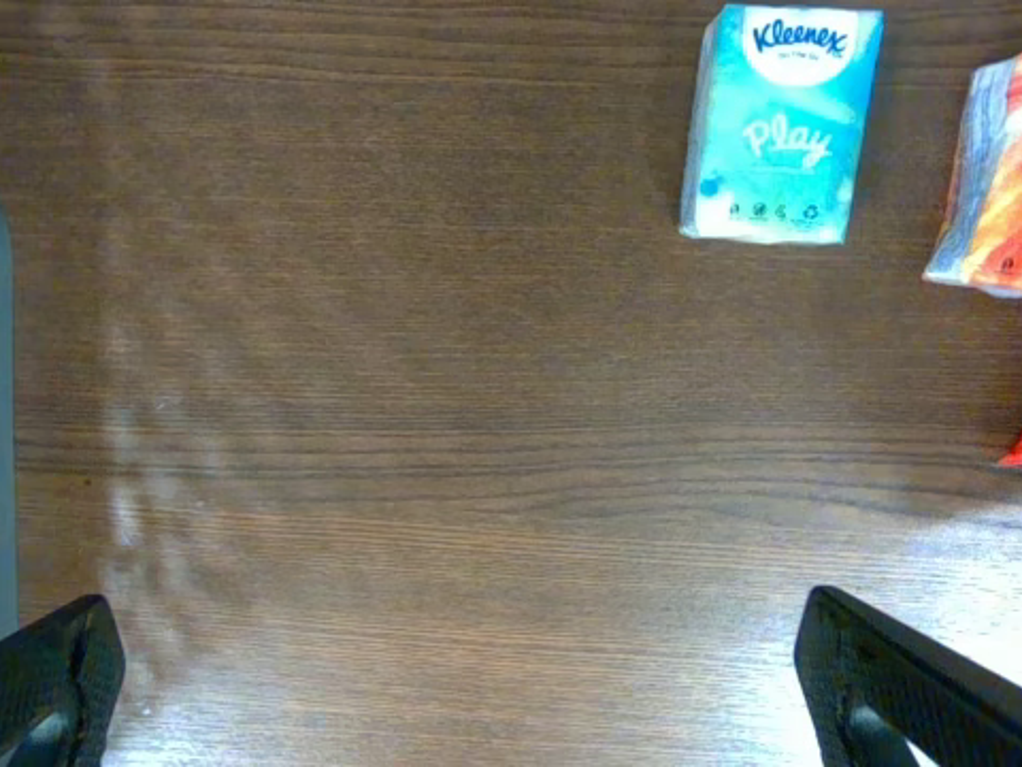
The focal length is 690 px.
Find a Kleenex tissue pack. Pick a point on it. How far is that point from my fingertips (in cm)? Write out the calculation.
Where the fingertips would meet: at (456, 630), depth ≈ 9.5 cm
Kleenex tissue pack: at (790, 56), depth ≈ 22.7 cm
Forward = object depth - fingertip depth = 22.7 - 9.5 = 13.2 cm
Right of the fingertips ≈ 10.9 cm
Down from the fingertips ≈ -14.2 cm
Straight-line distance = sqrt(forward^2 + right^2 + down^2) = sqrt(13.2^2 + 10.9^2 + (-14.2)^2) = 22.2 cm
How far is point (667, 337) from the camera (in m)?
0.274
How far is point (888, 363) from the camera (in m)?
0.269
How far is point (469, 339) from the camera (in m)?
0.281
